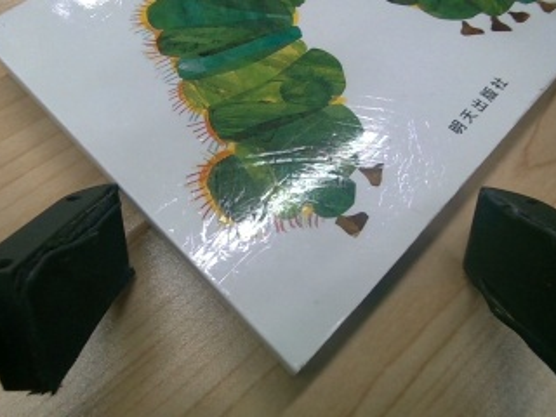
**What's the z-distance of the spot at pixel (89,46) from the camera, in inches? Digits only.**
4

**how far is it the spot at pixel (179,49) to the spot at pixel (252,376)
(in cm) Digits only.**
9

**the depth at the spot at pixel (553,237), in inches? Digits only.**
3

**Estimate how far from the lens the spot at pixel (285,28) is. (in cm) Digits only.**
11

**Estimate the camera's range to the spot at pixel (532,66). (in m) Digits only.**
0.11

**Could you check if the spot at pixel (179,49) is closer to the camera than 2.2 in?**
no

